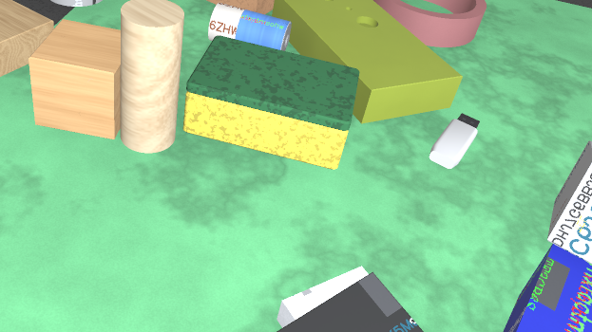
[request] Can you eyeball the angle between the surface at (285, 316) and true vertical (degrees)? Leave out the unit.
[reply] 1
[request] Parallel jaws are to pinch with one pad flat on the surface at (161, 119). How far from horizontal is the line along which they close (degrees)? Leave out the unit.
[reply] 0
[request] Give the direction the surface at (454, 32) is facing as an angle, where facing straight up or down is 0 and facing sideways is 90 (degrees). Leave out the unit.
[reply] 90
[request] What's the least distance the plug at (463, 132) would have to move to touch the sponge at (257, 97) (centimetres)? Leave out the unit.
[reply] 5
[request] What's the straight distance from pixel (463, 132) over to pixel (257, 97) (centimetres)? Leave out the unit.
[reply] 13
